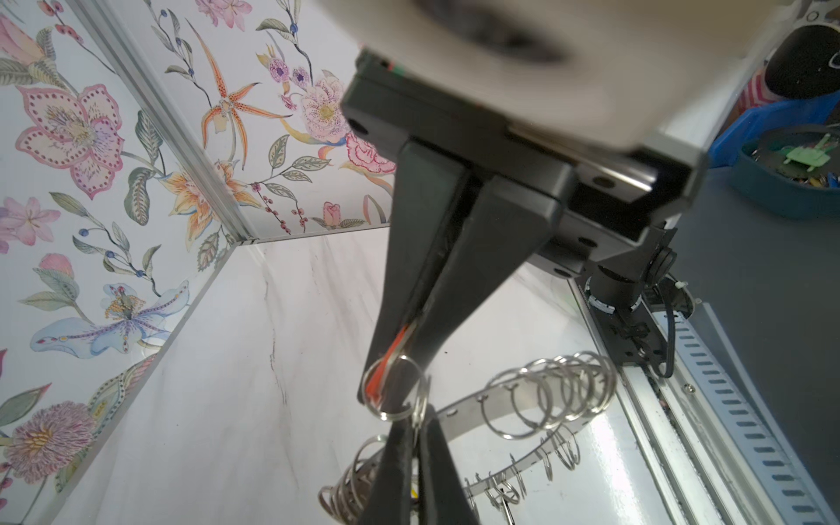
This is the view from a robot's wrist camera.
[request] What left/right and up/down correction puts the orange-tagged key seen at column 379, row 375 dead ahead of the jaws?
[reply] Left 0.4 inches, up 0.6 inches.
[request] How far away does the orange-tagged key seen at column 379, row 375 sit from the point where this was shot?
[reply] 3.6 inches.
